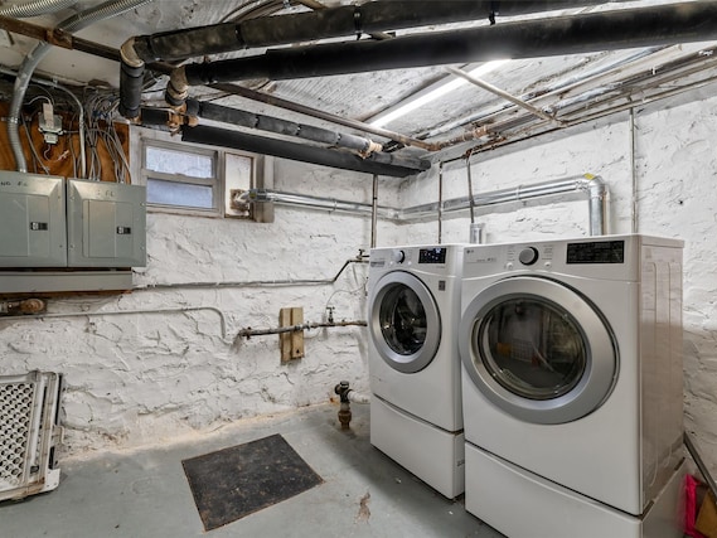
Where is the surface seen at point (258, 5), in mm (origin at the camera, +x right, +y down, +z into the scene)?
(-392, -1028, 1308)

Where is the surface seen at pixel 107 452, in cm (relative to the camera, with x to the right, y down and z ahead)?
(-158, 115, 205)

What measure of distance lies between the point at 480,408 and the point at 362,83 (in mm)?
1764

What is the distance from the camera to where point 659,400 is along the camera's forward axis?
4.50ft

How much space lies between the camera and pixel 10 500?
1595 millimetres

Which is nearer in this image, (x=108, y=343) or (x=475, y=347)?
(x=475, y=347)

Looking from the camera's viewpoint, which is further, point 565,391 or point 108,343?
point 108,343

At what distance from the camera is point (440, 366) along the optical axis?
5.85 feet

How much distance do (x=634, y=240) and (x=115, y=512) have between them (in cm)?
248

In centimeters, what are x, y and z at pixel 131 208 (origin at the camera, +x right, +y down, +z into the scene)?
(-132, -35, 190)

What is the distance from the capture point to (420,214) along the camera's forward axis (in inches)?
123

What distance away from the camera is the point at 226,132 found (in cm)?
209

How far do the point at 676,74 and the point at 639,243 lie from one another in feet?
3.73

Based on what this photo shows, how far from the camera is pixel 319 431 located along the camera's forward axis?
2453mm

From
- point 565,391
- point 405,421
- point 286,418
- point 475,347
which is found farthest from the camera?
point 286,418

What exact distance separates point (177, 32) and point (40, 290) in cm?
153

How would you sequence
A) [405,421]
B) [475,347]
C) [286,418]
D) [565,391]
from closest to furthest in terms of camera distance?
1. [565,391]
2. [475,347]
3. [405,421]
4. [286,418]

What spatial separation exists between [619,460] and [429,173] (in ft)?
7.99

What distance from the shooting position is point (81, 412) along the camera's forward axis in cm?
200

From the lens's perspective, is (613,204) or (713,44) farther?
(613,204)

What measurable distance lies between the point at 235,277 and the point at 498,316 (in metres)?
1.81

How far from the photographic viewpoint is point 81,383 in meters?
1.99

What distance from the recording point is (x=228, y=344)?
8.14 ft
